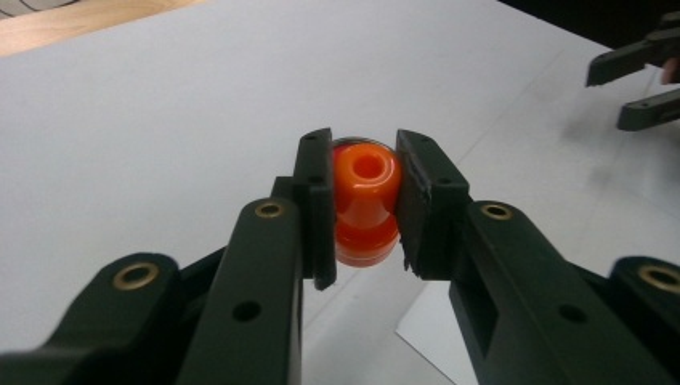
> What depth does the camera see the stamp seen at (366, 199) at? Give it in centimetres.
Somewhere near 9.8 cm.
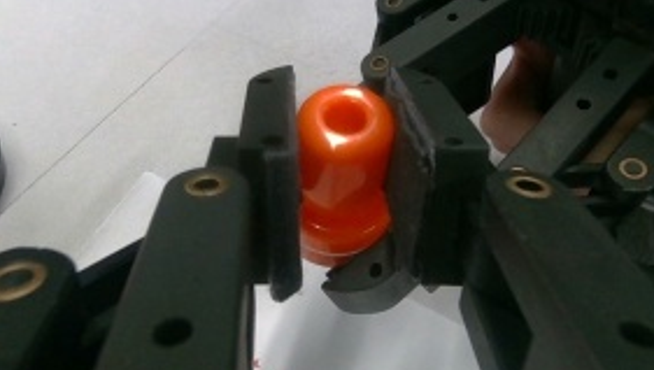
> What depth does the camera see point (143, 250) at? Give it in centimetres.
Somewhere near 6.3 cm.
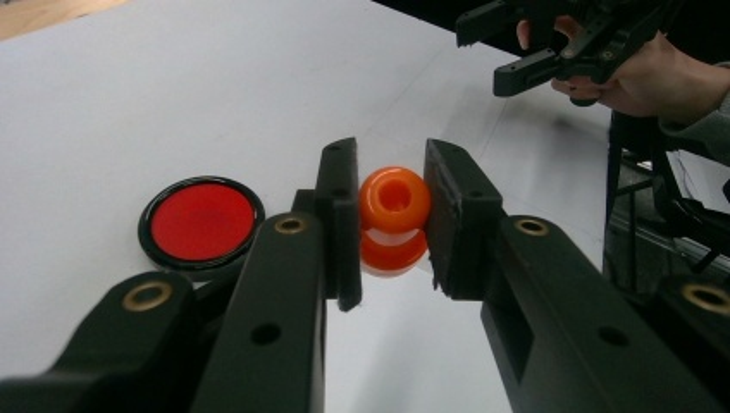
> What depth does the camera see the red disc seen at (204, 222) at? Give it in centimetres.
Somewhere near 21.4 cm.
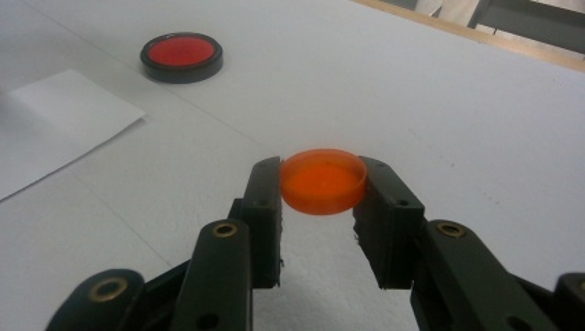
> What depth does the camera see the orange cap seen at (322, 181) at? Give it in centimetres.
Somewhere near 8.2 cm.
